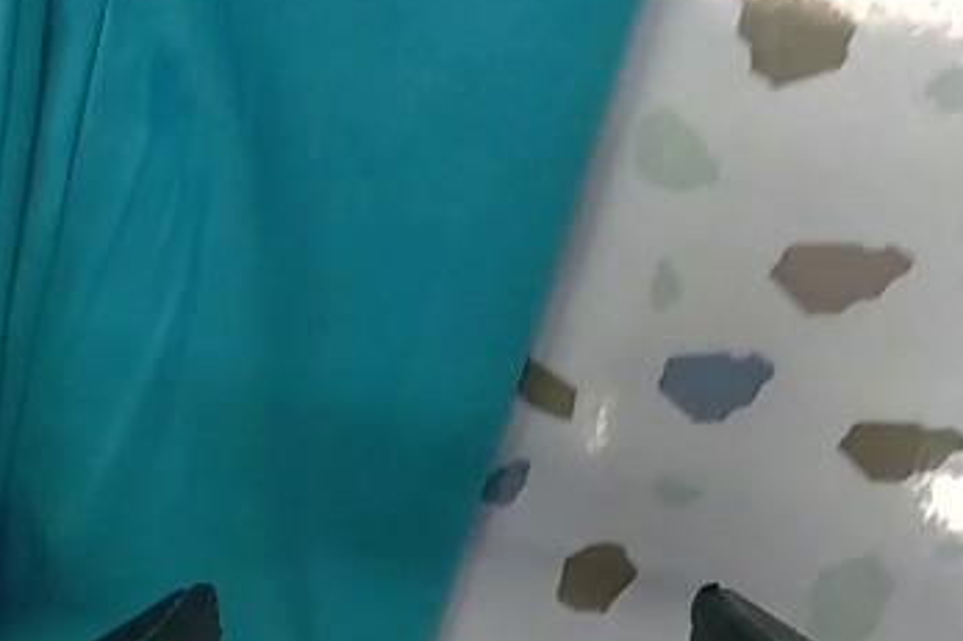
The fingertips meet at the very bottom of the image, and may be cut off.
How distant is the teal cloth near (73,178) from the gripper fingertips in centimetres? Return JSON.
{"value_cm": 11.7}
